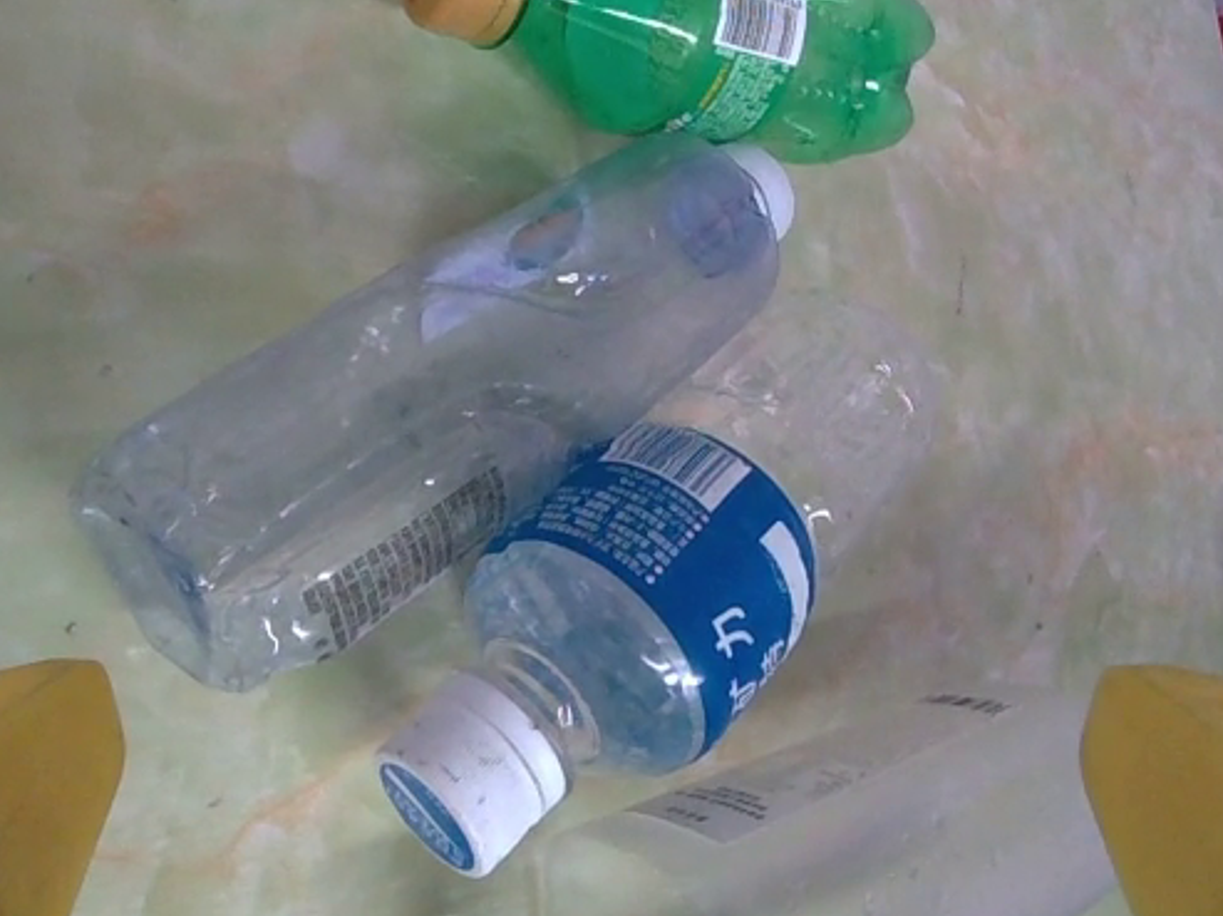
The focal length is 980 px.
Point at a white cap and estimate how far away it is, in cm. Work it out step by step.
Position in the image: (470, 770)
Endpoints: (414, 831), (527, 718)
Span in the image = sqrt((527 - 414)**2 + (831 - 718)**2) = 160 px
Physical span ~ 3.0 cm
Depth = focal length * physical span / span in the image = 980 * 3.0 / 160 = 18.4 cm
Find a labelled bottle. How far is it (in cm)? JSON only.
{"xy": [293, 497], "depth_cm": 15.4}
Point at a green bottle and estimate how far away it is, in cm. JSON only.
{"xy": [668, 13], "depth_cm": 22.6}
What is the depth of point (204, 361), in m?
0.20
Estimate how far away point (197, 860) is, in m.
0.18
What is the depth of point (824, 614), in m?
0.30
